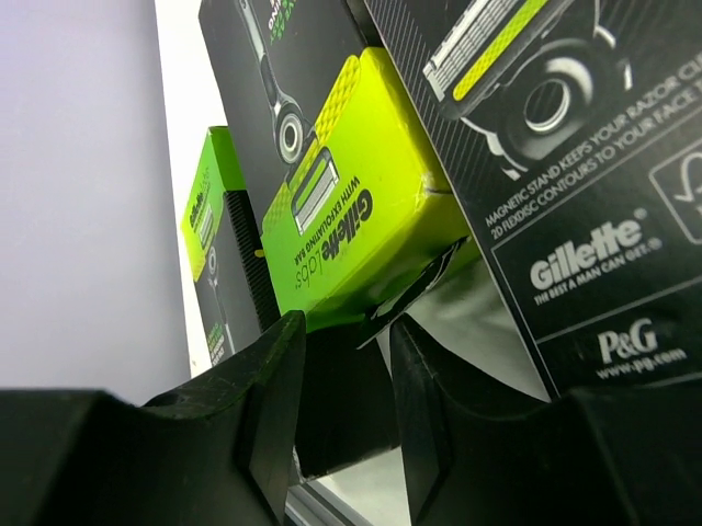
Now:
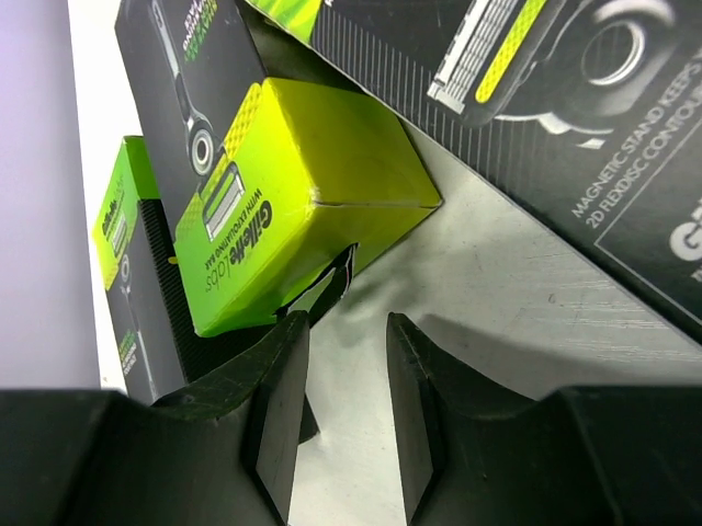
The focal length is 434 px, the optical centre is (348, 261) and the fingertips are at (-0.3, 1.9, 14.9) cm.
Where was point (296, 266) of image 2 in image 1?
[399, 263]
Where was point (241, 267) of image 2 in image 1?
[335, 263]
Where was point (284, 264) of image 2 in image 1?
[387, 261]
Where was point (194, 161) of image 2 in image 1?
[282, 149]
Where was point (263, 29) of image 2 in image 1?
out of view
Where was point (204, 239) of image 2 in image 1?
[293, 232]
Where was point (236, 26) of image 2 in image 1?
out of view
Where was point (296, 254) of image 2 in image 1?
[401, 250]
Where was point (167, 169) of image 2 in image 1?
[253, 159]
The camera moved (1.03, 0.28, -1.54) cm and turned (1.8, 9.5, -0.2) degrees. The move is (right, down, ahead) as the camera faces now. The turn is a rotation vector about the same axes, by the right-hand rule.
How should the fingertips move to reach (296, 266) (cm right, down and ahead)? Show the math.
In image 1: (399, 263)
Lens distortion: small
Corrected for the turn = (399, 263) rotated by (-1.8, -9.5, 0.2) degrees = (327, 277)
Parallax in x = 327 - 296 = 31 px
Pixels from centre = 327 - 348 = -21 px
Depth = (focal length * move right - pixels from centre * move ahead) / parallax = (434 * 1.03 - (-21) * (-1.54)) / 31 = (447.02 - 32.34) / 31 = 414.68 / 31 = 13.4 cm
Right of the camera = (x - centre x) * depth / focal length = (296 - 348) * 13.4 / 434 = -1.6 cm
Down from the camera = (y - centre y) * depth / focal length = (266 - 261) * 13.4 / 434 = 0.2 cm
From the fingertips = (right, down, depth) - fingertips = (-1.6, 0.2, 13.4) - (-0.3, 1.9, 14.9) = (-1.3, -1.7, -1.5) cm
Would the fingertips close on that exact spot? no
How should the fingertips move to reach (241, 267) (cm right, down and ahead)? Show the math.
In image 1: (335, 263)
Lens distortion: small
Corrected for the turn = (335, 263) rotated by (-1.8, -9.5, 0.2) degrees = (262, 277)
Parallax in x = 262 - 241 = 21 px
Pixels from centre = 262 - 348 = -86 px
Depth = (focal length * move right - pixels from centre * move ahead) / parallax = (434 * 1.03 - (-86) * (-1.54)) / 21 = (447.02 - 132.44) / 21 = 314.58 / 21 = 15.0 cm
Right of the camera = (x - centre x) * depth / focal length = (241 - 348) * 15.0 / 434 = -3.7 cm
Down from the camera = (y - centre y) * depth / focal length = (267 - 261) * 15.0 / 434 = 0.2 cm
From the fingertips = (right, down, depth) - fingertips = (-3.7, 0.2, 15.0) - (-0.3, 1.9, 14.9) = (-3.4, -1.7, 0.1) cm
Would the fingertips close on that exact spot? maybe
